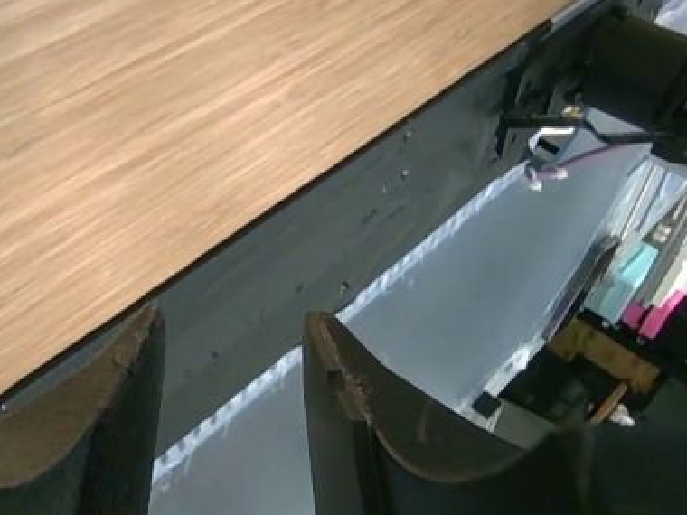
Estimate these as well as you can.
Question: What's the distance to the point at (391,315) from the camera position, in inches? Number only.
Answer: 19.0

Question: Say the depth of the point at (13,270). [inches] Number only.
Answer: 8.4

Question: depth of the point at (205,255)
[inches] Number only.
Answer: 11.6

